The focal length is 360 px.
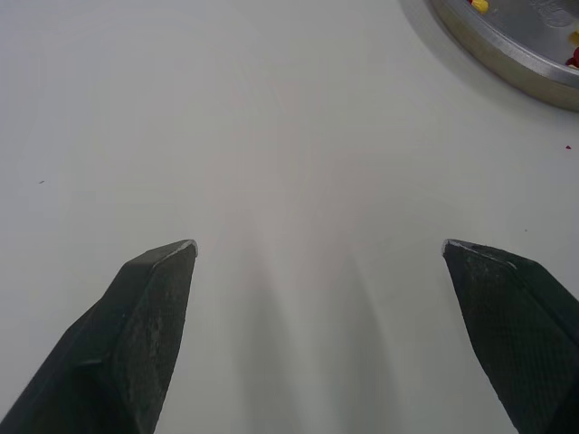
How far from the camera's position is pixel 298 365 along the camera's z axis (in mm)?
140

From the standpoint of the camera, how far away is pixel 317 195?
166 millimetres

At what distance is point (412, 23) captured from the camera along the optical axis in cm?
20.5

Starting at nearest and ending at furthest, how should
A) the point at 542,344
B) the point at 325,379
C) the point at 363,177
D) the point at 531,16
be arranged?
the point at 542,344 < the point at 325,379 < the point at 363,177 < the point at 531,16

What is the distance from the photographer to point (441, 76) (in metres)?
0.189

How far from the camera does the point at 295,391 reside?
0.446 ft

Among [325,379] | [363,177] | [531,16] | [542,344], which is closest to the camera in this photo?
[542,344]

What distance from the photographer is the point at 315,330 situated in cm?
14.4

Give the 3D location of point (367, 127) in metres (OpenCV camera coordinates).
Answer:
(0.038, -0.044, 0.178)

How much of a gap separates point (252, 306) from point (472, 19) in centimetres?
17.5

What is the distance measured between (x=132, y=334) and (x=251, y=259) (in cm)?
9.8

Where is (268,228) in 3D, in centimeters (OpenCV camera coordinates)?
(-1.0, 0.5, 16.2)

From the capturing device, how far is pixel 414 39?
0.657 feet

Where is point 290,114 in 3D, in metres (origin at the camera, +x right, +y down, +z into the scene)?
(0.000, -0.053, 0.185)

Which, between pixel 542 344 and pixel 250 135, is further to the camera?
pixel 250 135

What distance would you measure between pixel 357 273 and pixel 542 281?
3.38 inches

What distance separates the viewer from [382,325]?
14.2 cm

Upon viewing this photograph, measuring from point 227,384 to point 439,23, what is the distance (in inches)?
8.39

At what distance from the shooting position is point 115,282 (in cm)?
6.8

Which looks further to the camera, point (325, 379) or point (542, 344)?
point (325, 379)

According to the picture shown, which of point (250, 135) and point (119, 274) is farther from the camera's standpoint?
point (250, 135)

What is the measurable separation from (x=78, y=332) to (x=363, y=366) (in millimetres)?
108

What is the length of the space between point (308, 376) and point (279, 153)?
0.102 m
